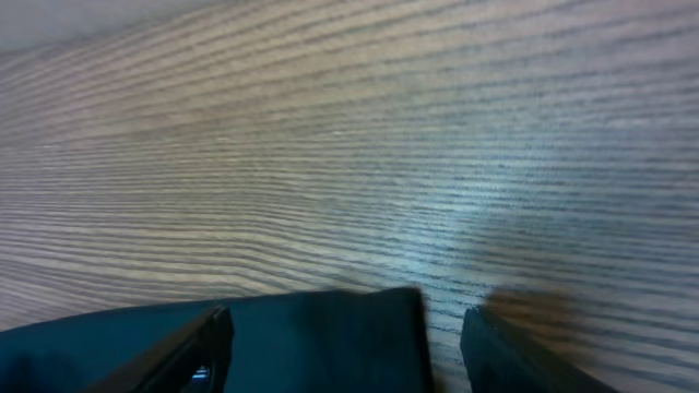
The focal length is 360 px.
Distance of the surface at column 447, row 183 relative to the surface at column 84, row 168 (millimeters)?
Roughly 221 mm.

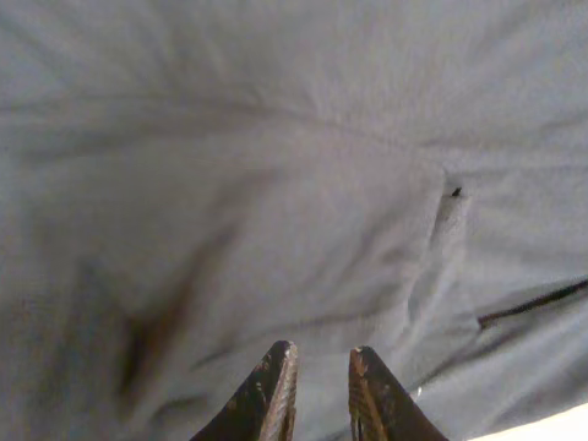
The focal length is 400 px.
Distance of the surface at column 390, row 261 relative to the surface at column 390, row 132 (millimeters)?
Roughly 67 mm.

